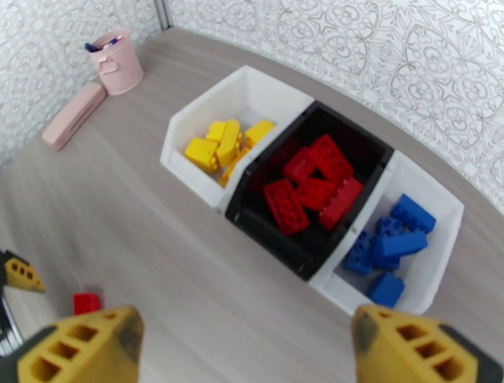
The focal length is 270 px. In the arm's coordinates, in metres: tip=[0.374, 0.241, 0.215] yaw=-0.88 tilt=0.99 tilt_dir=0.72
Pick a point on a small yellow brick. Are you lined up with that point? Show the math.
Small yellow brick: pixel (216, 129)
Going straight down, the gripper lands at: (260, 327)
Gap right in the image ≈ -0.053 m
Gap up in the image ≈ 0.253 m
Image right, in the arm's axes = (cos(yaw), sin(yaw)) = (cos(-0.88), sin(-0.88)) = (0.637, -0.771)
Image up, in the arm's axes = (-sin(yaw), cos(yaw)) = (0.771, 0.637)
Move = gap right × image right + gap up × image up = -0.053 × (0.637, -0.771) + 0.253 × (0.771, 0.637) = (0.161, 0.202) m
Goal = tip + move = (0.374, 0.241) + (0.161, 0.202) = (0.535, 0.443) m
Length of the move = √(0.161² + 0.202²) = 0.258 m
Lined up (within 0.02 m)? 0.258 ≥ 0.02, so no
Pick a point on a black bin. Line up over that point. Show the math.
Black bin: pixel (247, 217)
Going straight down, the gripper lands at: (260, 327)
Gap right in the image ≈ -0.010 m
Gap up in the image ≈ 0.118 m
Image right, in the arm's axes = (cos(yaw), sin(yaw)) = (cos(-0.88), sin(-0.88)) = (0.637, -0.771)
Image up, in the arm's axes = (-sin(yaw), cos(yaw)) = (0.771, 0.637)
Move = gap right × image right + gap up × image up = -0.010 × (0.637, -0.771) + 0.118 × (0.771, 0.637) = (0.085, 0.083) m
Goal = tip + move = (0.374, 0.241) + (0.085, 0.083) = (0.459, 0.324) m
Length of the move = √(0.085² + 0.083²) = 0.119 m
Lined up before the move (within 0.02 m)? 0.119 ≥ 0.02, so no
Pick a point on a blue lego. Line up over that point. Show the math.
Blue lego: pixel (406, 210)
Going straight down, the gripper lands at: (260, 327)
Gap right in the image ≈ 0.190 m
Gap up in the image ≈ 0.120 m
Image right, in the arm's axes = (cos(yaw), sin(yaw)) = (cos(-0.88), sin(-0.88)) = (0.637, -0.771)
Image up, in the arm's axes = (-sin(yaw), cos(yaw)) = (0.771, 0.637)
Move = gap right × image right + gap up × image up = 0.190 × (0.637, -0.771) + 0.120 × (0.771, 0.637) = (0.214, -0.070) m
Goal = tip + move = (0.374, 0.241) + (0.214, -0.070) = (0.588, 0.171) m
Length of the move = √(0.214² + (-0.070)²) = 0.225 m
Lined up before the move (within 0.02 m)? 0.225 ≥ 0.02, so no
